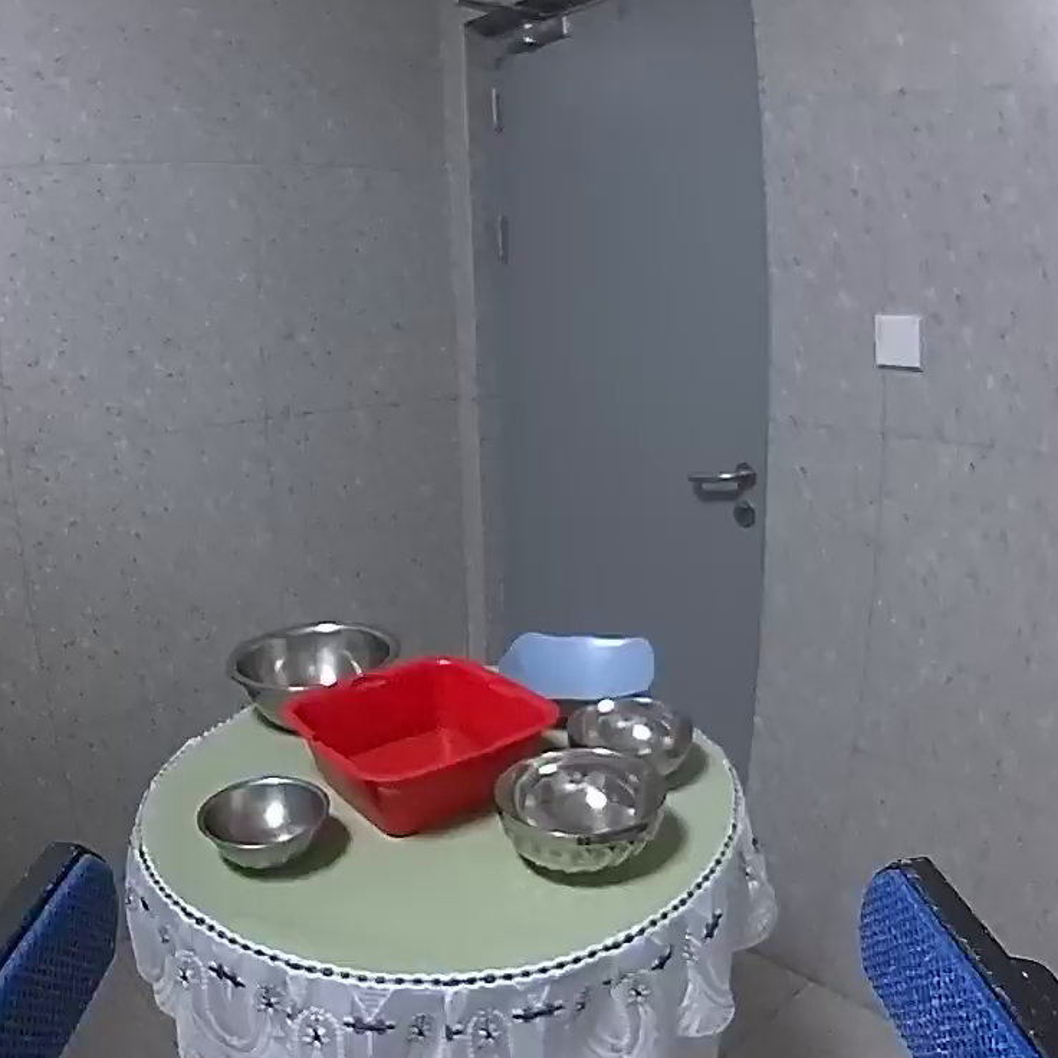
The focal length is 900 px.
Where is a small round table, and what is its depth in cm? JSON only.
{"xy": [437, 902], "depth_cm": 67.8}
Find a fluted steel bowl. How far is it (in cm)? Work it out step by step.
Location: (577, 807)
Endpoints: (498, 812), (666, 812)
Size in pixels = 666 - 498 = 168 px
Real size ≈ 13.8 cm
Depth = focal length * real size / size in pixels = 900 * 13.8 / 168 = 73.9 cm
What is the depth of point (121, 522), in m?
1.861
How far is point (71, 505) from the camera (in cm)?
177.6
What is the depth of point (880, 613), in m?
1.477
